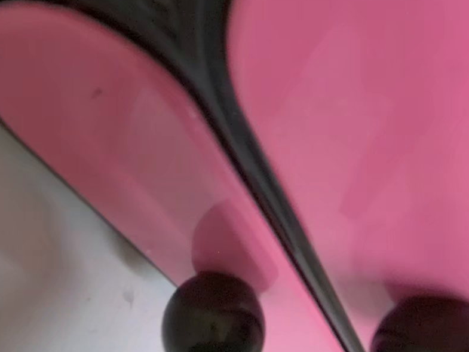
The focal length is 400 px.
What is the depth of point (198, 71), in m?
0.060
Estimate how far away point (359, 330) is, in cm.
11.3
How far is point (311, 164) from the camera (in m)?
0.067
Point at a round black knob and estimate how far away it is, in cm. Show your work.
Location: (215, 320)
Opposite edges: (162, 330), (263, 330)
Apparent span = 263 − 162 = 101 px
Physical span ≈ 2.6 cm
Depth = focal length × physical span / apparent span = 400 × 2.6 / 101 = 10.3 cm
